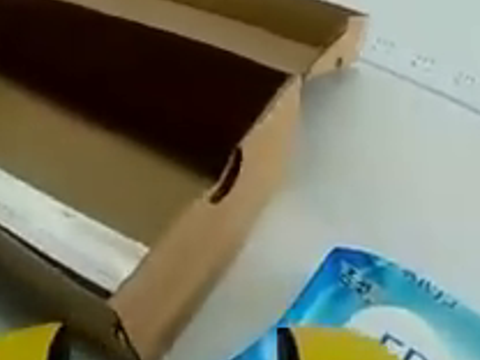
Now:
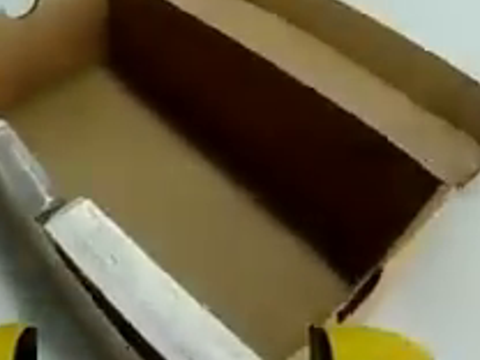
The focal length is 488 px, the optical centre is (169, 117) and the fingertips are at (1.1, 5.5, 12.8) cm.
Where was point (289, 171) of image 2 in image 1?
[163, 110]
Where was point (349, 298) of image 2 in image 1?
[218, 184]
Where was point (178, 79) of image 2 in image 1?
[56, 60]
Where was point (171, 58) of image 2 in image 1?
[46, 44]
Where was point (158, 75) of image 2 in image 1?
[40, 63]
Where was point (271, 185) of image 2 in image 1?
[152, 128]
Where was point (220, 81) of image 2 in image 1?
[89, 50]
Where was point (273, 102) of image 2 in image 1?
[140, 57]
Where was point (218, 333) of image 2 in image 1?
[113, 241]
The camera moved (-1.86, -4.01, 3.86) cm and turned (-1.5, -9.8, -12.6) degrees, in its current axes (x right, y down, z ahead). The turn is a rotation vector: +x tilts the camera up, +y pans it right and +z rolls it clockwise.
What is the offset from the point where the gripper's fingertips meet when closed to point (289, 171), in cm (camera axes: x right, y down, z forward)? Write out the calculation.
Match in image 1: (163, 110)
Lens distortion: small
Without the rotation = (163, 110) rotated by (1.5, 9.8, 12.6) degrees = (250, 105)
Shift in y = 105 - 171 = -66 px
Pixels from centre = 105 - 117 = -12 px
Depth = (focal length · move down - pixels from centre · move ahead) / shift = (488 · (-4.01) - (-12) · 3.86) / (-66) = (-1956.88 - (-46.32)) / (-66) = -1910.56 / (-66) = 28.9 cm
Right of the camera ≈ 7.3 cm
Down from the camera ≈ 3.3 cm
From the fingertips = (right, down, depth) - fingertips = (7.3, 3.3, 28.9) - (1.1, 5.5, 12.8) = (6.2, -2.2, 16.1) cm
If I closed now, would that point be between the fingertips? no
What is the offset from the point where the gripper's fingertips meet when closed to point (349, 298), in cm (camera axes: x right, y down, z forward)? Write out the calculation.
Match in image 1: (218, 184)
Lens distortion: too large to triangulate
Depth by eye ≈ 17.2 cm
Right of the camera ≈ 7.0 cm
Down from the camera ≈ 7.1 cm
From the fingertips = (right, down, depth) - fingertips = (7.0, 7.1, 17.2) - (1.1, 5.5, 12.8) = (5.9, 1.6, 4.4) cm
If I closed now, would that point be between the fingertips? no
